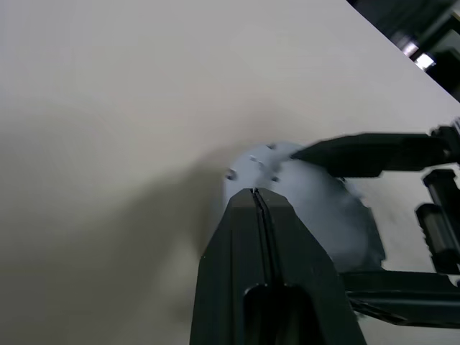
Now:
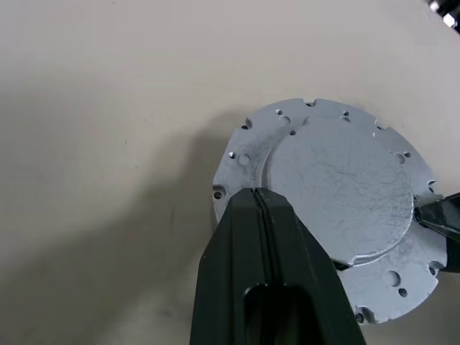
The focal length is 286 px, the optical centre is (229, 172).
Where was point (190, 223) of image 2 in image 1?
[190, 234]
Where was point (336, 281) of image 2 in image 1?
on the gripper
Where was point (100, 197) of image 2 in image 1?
[109, 210]
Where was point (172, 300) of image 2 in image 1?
[175, 304]
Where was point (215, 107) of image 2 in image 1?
[211, 133]
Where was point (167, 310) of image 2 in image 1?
[170, 313]
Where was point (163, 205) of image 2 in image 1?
[166, 218]
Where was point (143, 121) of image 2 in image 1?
[147, 144]
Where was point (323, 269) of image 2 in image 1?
on the gripper
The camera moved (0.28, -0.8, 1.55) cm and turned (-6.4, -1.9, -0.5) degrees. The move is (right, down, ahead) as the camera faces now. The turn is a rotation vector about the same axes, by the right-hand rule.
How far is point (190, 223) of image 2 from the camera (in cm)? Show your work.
Same point in image 1: (190, 234)
Lens distortion: small
Without the rotation = (190, 234) rotated by (6.4, 1.9, 0.5) degrees = (200, 201)
Shift in y = 201 - 223 = -22 px
Pixels from centre = 201 - 172 = 29 px
Depth = (focal length × move down - pixels from centre × move ahead) / shift = (286 × (-0.8) - 29 × 1.55) / (-22) = (-228.8 - 44.95) / (-22) = -273.75 / (-22) = 12.4 cm
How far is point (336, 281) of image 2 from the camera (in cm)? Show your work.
Same point in image 1: it moves with the camera, so can't triangulate
Depth ≈ 5.9 cm
